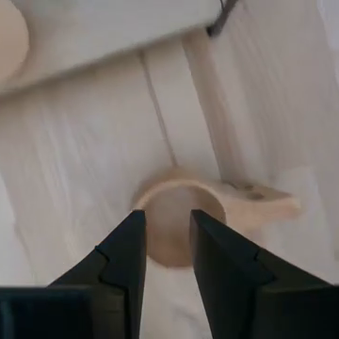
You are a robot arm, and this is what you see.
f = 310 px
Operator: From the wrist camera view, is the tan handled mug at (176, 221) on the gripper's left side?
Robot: No.
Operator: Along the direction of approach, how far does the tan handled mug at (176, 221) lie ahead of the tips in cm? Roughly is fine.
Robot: 19
